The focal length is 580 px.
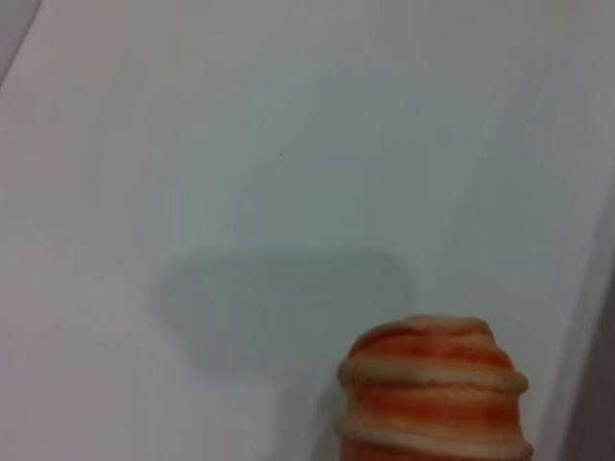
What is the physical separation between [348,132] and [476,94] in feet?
0.183

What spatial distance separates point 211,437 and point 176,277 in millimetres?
69

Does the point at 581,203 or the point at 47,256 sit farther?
the point at 47,256

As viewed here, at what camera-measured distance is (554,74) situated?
9.61 inches

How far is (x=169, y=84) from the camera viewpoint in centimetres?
28.4

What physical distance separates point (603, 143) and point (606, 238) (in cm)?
3.9

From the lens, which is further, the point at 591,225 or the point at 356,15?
the point at 356,15

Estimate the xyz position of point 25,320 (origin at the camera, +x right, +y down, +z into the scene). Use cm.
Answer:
(-12.4, 3.9, 26.7)

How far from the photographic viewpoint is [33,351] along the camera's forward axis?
0.859ft

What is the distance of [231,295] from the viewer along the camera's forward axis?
0.249 m

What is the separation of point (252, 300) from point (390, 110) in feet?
0.333

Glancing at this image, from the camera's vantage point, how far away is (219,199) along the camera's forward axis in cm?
26.2

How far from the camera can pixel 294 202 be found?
254mm

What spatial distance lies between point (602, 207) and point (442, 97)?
78 millimetres

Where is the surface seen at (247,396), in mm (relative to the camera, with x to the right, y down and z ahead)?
(-22, 66, 236)

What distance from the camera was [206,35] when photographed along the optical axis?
287 millimetres

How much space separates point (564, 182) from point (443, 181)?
4.6 centimetres

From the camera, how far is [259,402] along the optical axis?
234mm

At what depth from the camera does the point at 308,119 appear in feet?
0.863

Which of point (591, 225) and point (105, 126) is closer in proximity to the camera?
point (591, 225)

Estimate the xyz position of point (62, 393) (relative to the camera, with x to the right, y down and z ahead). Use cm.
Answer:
(-10.2, 6.9, 25.3)
